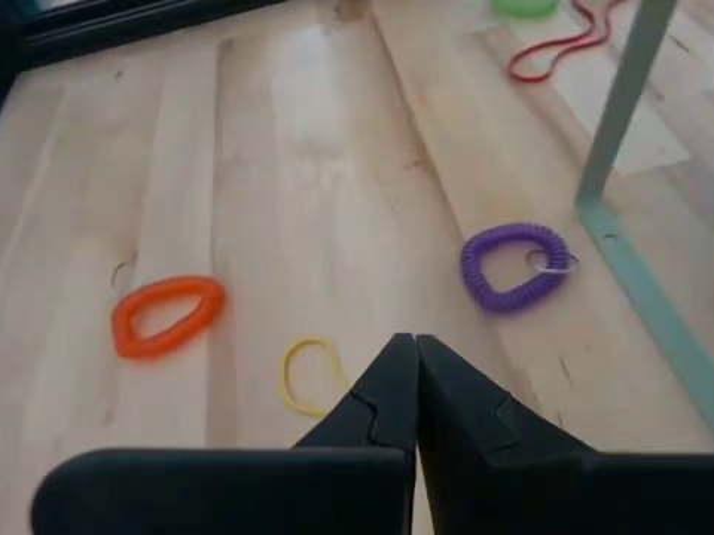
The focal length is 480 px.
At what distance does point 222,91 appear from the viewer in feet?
1.250

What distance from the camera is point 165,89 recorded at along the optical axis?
0.398m

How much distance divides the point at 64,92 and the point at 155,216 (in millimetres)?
211

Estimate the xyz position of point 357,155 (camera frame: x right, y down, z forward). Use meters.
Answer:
(0.001, -0.071, 0.307)

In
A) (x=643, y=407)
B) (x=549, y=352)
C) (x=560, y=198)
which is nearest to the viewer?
(x=643, y=407)

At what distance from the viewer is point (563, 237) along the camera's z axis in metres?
0.242

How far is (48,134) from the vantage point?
1.282 ft

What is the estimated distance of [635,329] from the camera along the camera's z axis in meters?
0.206

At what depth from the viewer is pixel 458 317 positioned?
227 millimetres

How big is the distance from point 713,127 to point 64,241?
0.397 meters

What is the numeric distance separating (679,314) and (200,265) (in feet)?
0.797

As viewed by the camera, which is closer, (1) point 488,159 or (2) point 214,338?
(2) point 214,338

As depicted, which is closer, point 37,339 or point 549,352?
point 549,352

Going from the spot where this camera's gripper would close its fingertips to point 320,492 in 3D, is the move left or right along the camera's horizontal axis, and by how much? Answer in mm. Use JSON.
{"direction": "left", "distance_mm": 17}

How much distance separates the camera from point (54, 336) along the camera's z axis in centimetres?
26.7

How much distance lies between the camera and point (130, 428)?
8.89 inches

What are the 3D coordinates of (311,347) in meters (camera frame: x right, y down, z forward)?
(-0.022, 0.038, 0.233)

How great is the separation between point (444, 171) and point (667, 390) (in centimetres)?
16.1

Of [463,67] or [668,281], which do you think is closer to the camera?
[668,281]

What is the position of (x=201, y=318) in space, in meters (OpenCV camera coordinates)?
(-0.080, 0.026, 0.250)

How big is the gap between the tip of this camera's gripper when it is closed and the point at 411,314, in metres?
0.125

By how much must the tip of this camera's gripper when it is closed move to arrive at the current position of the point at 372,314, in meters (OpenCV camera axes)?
(-0.007, 0.004, 0.128)

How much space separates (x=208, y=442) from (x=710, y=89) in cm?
34.3

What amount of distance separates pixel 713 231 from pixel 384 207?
166 mm

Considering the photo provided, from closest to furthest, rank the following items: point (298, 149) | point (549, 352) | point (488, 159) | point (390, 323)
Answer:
1. point (549, 352)
2. point (390, 323)
3. point (488, 159)
4. point (298, 149)

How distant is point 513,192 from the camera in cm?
26.5

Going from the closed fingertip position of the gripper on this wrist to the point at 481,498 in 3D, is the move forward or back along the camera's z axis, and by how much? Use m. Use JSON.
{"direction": "back", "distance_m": 0.051}
